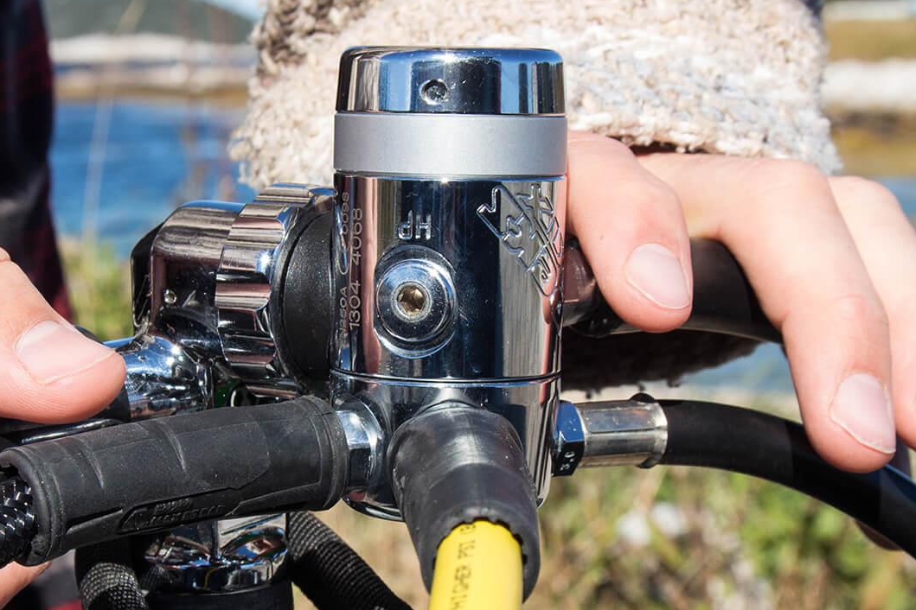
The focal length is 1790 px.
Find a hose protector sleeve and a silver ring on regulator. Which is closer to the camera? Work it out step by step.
Hose protector sleeve: at (178, 473), depth ≈ 28.9 cm
Silver ring on regulator: at (256, 287), depth ≈ 32.2 cm
Comparison: 28.9 < 32.2
Closer: hose protector sleeve
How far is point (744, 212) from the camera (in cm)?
36.1
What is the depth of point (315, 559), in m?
0.361
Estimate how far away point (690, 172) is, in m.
0.380
